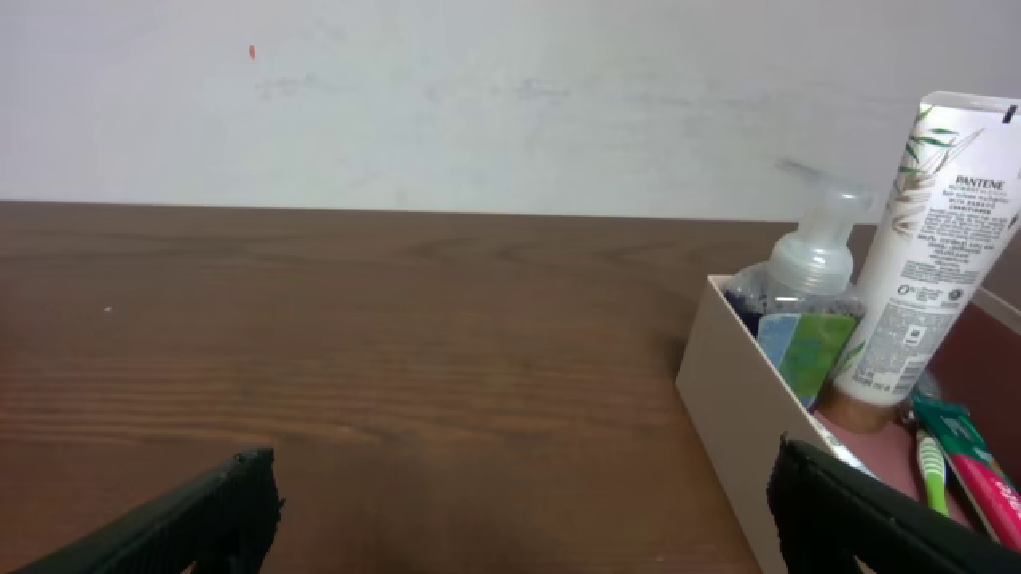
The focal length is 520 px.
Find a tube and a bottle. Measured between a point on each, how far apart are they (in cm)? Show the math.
Tube: pixel (948, 225), depth ≈ 27.5 cm
Bottle: pixel (792, 295), depth ≈ 28.9 cm
Gap across the image ≈ 8.6 cm
Depth gap = 28.9 - 27.5 = 1.4 cm
Distance = √(gap across the image² + depth gap²) = √(8.6² + 1.4²) = 8.7 cm
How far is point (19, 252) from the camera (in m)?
0.471
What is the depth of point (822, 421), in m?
0.350
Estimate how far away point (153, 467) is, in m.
0.284
